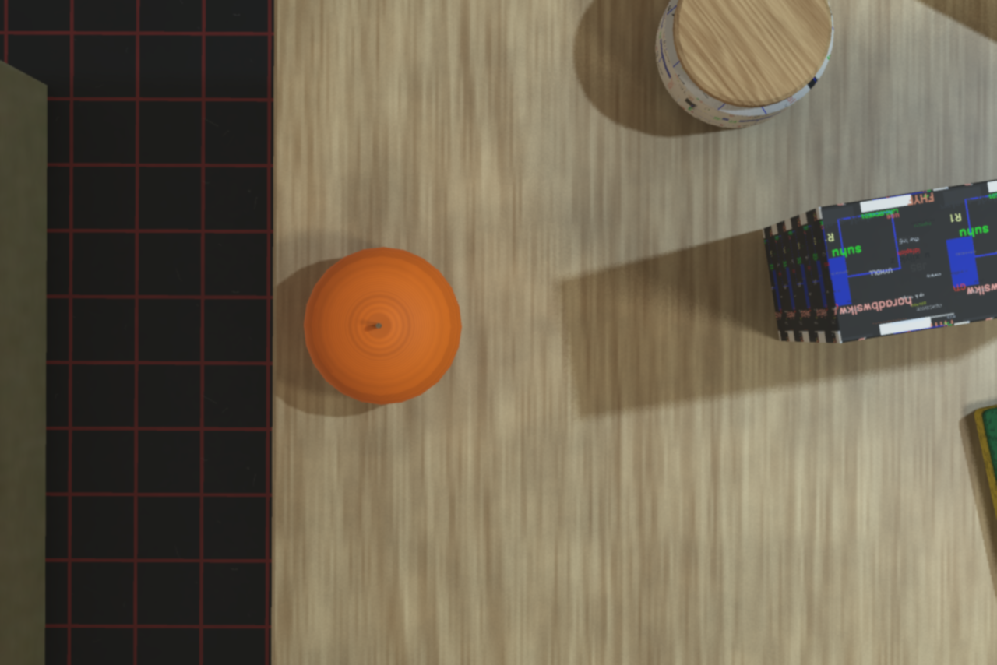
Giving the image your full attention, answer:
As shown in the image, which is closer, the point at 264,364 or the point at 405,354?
the point at 405,354

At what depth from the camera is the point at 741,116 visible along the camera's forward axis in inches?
46.50

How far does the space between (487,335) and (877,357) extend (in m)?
0.208

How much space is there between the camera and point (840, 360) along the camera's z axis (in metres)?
1.253

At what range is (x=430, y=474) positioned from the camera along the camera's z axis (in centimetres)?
125.3

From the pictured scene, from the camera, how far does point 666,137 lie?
1.253m

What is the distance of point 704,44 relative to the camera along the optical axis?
1.155m

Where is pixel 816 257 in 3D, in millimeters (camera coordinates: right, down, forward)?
(144, -34, 1062)

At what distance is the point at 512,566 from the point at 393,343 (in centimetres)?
15.3

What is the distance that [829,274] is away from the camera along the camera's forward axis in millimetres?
1032

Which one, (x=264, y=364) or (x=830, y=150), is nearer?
(x=830, y=150)

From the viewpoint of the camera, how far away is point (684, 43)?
115.5cm

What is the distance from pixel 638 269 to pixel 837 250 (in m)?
0.234

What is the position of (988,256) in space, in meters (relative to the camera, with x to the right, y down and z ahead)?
(0.216, -0.033, 1.031)

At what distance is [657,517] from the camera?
1253 millimetres

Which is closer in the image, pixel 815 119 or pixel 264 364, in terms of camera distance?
pixel 815 119

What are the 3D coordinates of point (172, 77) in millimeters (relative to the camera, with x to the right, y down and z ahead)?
(-276, -216, 1983)

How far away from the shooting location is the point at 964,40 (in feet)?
4.110

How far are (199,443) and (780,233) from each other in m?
0.907

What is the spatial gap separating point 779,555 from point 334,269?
0.931 ft

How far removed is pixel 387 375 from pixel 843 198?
0.876 ft
